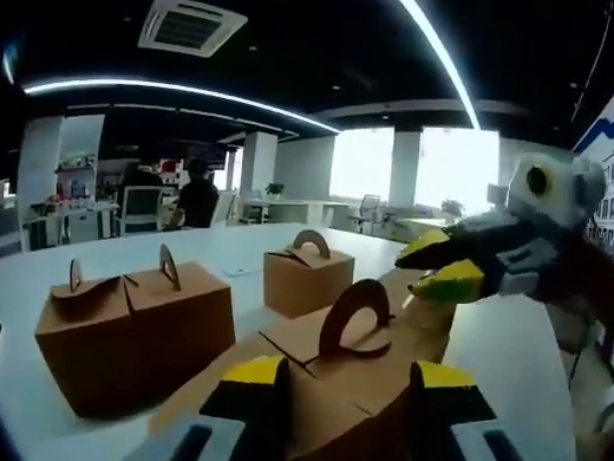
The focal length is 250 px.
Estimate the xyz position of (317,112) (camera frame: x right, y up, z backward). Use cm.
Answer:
(13.7, 237.8, -465.7)

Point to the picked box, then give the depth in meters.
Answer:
(337, 388), 0.101 meters

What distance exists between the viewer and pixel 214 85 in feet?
10.835

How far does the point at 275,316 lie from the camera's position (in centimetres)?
34.1

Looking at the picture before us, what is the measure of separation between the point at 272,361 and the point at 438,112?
4.756 metres

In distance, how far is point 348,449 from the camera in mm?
78

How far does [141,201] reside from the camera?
2160 mm

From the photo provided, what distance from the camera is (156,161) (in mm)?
5017

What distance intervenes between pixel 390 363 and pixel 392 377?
0.012 metres

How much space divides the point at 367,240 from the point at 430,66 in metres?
2.858

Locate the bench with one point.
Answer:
(18,287)

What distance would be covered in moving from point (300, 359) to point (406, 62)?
3412 millimetres

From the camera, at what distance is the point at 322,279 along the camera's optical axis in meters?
0.314

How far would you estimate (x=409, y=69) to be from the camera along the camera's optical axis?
258.2cm

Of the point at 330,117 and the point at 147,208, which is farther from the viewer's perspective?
the point at 330,117

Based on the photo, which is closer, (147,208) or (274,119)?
(147,208)

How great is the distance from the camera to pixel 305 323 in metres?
0.157

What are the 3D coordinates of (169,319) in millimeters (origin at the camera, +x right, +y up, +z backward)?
(-119, -71, -178)

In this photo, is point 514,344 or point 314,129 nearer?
point 514,344
